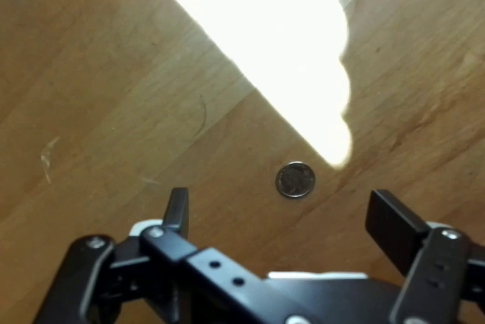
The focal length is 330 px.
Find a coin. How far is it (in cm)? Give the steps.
Location: (295, 179)
Opposite edges: (275, 180), (315, 180)
Size in pixels = 315 - 275 = 40 px
Physical size ≈ 2.5 cm
Depth = focal length * physical size / size in pixels = 330 * 2.5 / 40 = 20.6 cm
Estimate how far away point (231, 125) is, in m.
0.200
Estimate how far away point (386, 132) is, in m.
0.198
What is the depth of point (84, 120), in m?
0.203
